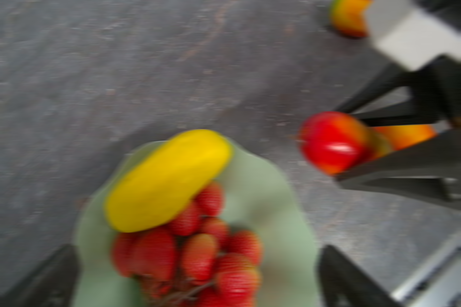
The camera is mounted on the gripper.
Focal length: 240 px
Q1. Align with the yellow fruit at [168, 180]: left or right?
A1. left

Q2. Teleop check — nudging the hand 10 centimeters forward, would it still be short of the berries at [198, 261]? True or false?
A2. false

